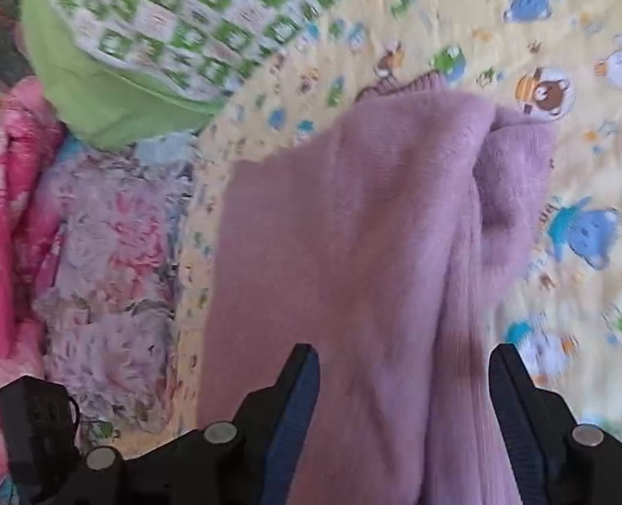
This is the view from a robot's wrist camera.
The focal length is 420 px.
The camera is separated from the surface at [417, 75] by 24cm.
The difference in camera distance, the surface at [177, 99] minus the surface at [379, 477], is 41cm.
In the depth comparison of the surface at [188, 403] and the surface at [56, 294], the closer one is the surface at [188, 403].
Along the camera's viewing axis, the surface at [550, 2] is 17cm out.
From the lens, the surface at [261, 22] is about 41cm away.
The distance separating the surface at [261, 22] and the surface at [56, 294] is roughly 52cm.
The distance from the surface at [177, 99] to the surface at [188, 403] is 40cm.
